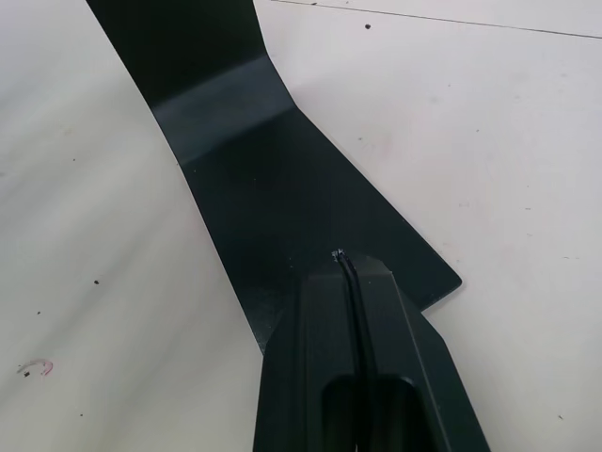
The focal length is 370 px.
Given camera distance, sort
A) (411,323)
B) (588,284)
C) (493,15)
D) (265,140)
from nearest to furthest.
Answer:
(411,323) < (588,284) < (265,140) < (493,15)

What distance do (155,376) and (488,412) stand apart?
0.088m

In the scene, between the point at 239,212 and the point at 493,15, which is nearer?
the point at 239,212

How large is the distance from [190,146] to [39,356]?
3.39 inches

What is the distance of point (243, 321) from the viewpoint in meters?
0.107

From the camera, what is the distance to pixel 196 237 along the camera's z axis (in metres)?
0.127

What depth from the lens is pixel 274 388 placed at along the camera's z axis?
61mm

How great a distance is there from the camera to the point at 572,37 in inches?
6.06

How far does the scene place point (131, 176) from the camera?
150mm

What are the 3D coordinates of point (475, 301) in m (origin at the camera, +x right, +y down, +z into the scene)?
(0.048, 0.022, 0.101)

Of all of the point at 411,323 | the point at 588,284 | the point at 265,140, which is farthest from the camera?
the point at 265,140

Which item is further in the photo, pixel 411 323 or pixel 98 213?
pixel 98 213

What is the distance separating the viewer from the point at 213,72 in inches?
5.40

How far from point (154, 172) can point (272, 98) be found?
5.7 centimetres

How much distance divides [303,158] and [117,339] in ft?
0.282

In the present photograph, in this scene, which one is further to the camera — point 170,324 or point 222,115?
point 222,115

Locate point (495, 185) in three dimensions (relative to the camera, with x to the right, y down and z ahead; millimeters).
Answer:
(64, -13, 120)

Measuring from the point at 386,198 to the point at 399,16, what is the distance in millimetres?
115

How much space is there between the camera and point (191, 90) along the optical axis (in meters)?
0.137

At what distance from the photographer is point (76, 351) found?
0.368 feet

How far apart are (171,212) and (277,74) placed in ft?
0.226

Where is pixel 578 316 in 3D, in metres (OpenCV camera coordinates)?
(0.072, 0.024, 0.094)

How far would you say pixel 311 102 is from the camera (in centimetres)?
15.7
